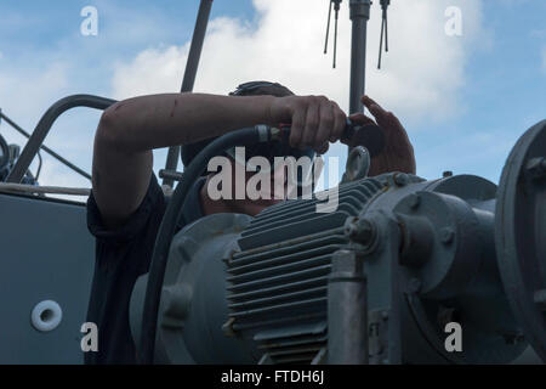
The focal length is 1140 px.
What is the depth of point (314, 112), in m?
1.799
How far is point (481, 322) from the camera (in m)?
1.590
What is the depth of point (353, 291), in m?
1.490
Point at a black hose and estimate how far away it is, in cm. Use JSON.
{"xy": [170, 232], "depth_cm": 187.8}
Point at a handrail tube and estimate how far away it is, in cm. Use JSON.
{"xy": [47, 125], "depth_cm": 287.0}
